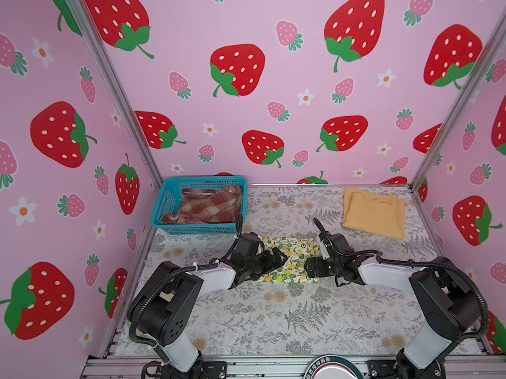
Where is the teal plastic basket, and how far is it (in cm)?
(170, 194), 113.4 cm
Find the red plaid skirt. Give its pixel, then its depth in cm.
(220, 205), 110.7 cm
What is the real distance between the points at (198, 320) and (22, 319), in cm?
42.9
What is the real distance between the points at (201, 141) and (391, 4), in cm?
78.0
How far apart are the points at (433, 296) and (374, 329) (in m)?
0.424
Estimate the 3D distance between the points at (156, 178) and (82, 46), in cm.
53.5
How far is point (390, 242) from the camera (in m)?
1.052
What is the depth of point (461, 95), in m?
0.935
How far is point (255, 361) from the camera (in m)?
0.789
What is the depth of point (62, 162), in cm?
69.5
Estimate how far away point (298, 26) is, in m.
0.793
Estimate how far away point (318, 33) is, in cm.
80.7
